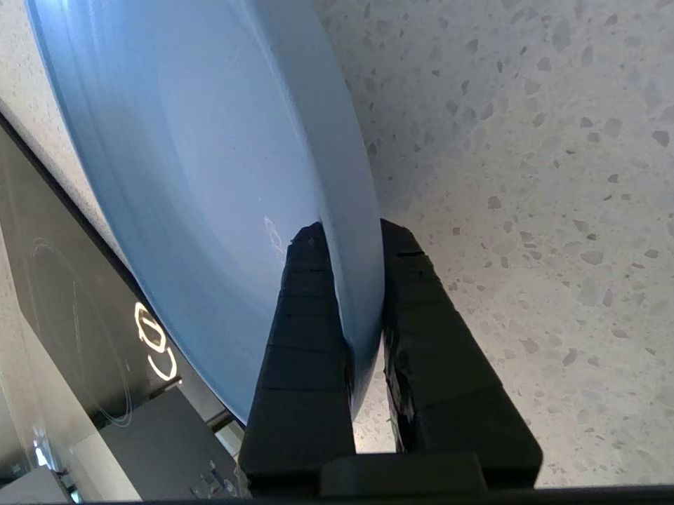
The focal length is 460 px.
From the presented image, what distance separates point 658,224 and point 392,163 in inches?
2.50

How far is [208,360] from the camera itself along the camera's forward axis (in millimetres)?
224

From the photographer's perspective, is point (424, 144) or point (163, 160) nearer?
point (424, 144)

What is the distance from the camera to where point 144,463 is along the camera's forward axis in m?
0.44

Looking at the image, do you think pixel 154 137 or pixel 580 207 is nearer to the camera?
pixel 580 207

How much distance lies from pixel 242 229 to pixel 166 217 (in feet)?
0.18

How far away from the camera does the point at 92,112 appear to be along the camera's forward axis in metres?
0.21

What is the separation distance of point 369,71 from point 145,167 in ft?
0.45

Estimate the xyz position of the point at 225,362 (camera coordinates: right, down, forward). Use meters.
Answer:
(-0.054, 0.053, 0.218)

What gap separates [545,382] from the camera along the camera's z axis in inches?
4.75

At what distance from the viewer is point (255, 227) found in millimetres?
186

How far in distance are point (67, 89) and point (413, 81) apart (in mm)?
171

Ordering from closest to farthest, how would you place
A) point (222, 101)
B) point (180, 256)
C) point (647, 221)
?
point (647, 221)
point (222, 101)
point (180, 256)

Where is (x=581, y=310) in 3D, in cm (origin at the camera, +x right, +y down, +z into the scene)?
(5.7, 1.3, 10.9)

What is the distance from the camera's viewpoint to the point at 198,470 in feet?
1.07

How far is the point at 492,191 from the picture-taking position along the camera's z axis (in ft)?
0.38

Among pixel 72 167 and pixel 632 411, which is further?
pixel 72 167

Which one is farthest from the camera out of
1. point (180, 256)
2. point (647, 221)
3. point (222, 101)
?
point (180, 256)

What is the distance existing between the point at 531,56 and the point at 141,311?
0.27 m

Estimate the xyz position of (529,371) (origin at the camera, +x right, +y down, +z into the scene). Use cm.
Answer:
(5.0, 3.1, 12.3)

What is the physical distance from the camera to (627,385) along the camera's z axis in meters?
0.11

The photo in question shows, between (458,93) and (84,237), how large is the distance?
0.960 feet

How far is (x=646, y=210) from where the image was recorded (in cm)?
9.5
